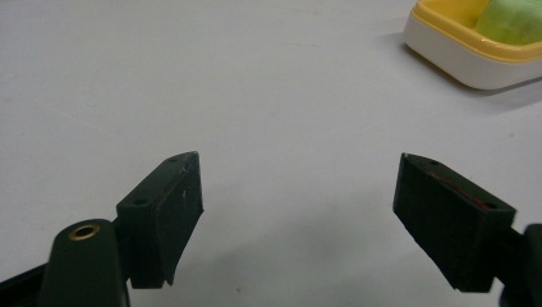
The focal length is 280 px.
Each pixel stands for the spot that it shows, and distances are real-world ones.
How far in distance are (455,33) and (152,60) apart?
12.15 inches

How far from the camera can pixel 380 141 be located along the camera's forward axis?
0.750ft

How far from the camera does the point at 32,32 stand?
11.00 inches

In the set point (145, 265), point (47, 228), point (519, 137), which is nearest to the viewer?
point (145, 265)

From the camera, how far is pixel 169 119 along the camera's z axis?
0.229 meters

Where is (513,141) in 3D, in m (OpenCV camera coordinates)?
(0.209, -0.011, 0.237)

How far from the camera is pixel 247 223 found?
6.73 inches

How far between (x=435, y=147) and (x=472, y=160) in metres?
0.028

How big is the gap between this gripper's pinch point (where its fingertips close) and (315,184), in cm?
8.6

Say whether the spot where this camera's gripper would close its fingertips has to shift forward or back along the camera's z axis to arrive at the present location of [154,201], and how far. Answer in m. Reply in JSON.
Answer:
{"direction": "back", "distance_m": 0.048}

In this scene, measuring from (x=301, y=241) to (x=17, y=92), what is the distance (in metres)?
0.227

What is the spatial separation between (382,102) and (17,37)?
0.353m

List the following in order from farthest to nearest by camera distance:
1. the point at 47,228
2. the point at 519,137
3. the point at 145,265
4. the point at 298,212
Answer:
the point at 519,137
the point at 298,212
the point at 47,228
the point at 145,265

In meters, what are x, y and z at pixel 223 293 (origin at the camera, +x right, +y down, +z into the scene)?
(-0.025, 0.072, 0.143)

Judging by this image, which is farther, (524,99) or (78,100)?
(524,99)

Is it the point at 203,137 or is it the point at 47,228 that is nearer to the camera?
the point at 47,228

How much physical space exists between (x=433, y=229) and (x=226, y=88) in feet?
0.722

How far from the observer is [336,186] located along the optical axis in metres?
0.196

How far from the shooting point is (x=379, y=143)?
0.227 metres

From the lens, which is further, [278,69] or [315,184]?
[278,69]

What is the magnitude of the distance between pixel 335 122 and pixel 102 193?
0.596 feet

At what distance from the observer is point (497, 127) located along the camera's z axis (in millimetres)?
250

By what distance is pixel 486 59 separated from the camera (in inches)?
10.05

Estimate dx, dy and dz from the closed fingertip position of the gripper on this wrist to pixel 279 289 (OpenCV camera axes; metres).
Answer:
(-0.005, 0.065, 0.033)

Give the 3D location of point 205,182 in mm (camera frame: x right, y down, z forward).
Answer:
(-45, 19, 189)

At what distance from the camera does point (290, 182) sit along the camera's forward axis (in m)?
0.196

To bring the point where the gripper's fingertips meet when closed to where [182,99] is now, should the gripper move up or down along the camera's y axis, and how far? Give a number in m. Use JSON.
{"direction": "up", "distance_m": 0.057}
